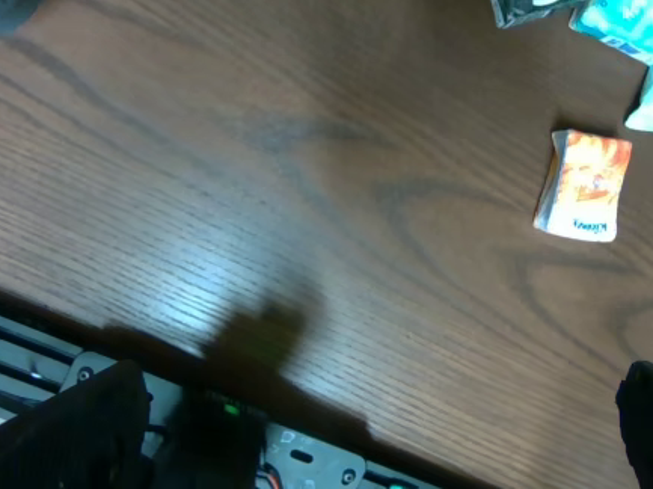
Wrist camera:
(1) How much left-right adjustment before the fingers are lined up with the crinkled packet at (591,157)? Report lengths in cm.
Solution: 14.7cm right
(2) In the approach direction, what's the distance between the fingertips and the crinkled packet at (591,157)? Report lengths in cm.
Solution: Roughly 25.0cm
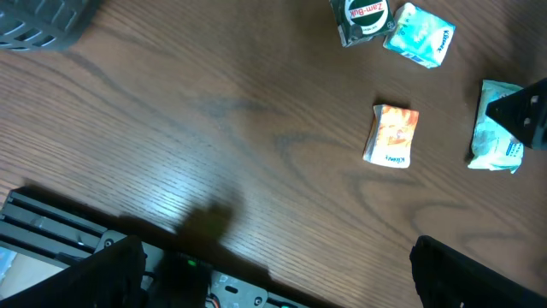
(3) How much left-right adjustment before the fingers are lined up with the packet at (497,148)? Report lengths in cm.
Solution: 30.0cm right
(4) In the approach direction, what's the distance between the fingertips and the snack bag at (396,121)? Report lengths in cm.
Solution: Roughly 25.0cm
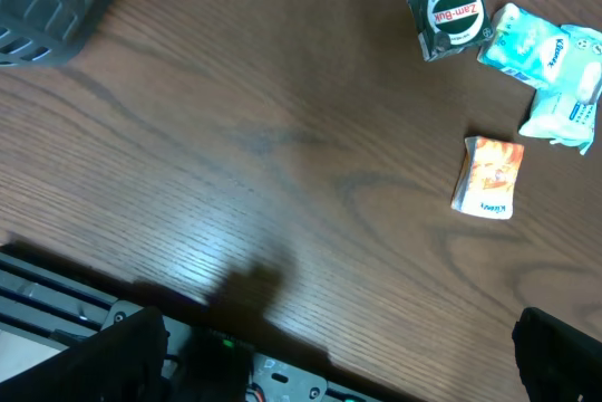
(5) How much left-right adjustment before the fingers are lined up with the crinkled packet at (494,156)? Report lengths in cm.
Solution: 14.7cm right
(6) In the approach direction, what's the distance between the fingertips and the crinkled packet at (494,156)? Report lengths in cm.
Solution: Roughly 25.0cm
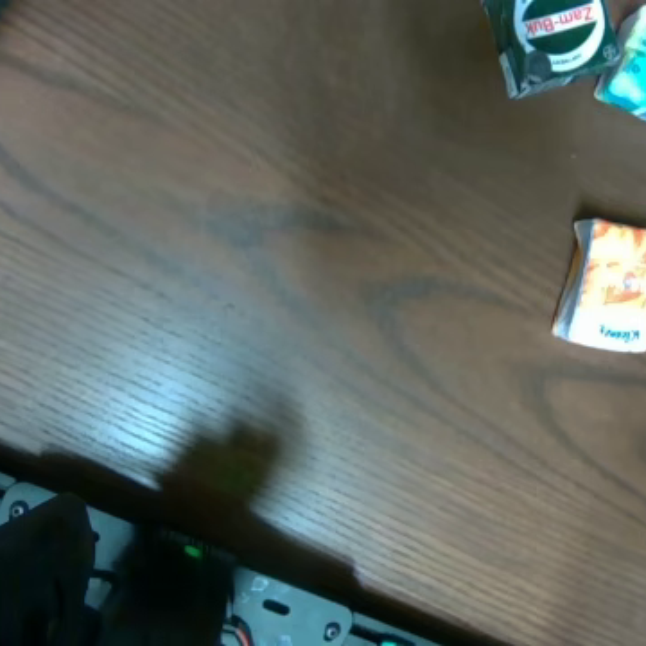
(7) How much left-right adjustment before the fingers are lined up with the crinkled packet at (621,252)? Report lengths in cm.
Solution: 14.7cm right
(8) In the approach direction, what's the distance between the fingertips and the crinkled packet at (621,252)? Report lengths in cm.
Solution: Roughly 25.0cm
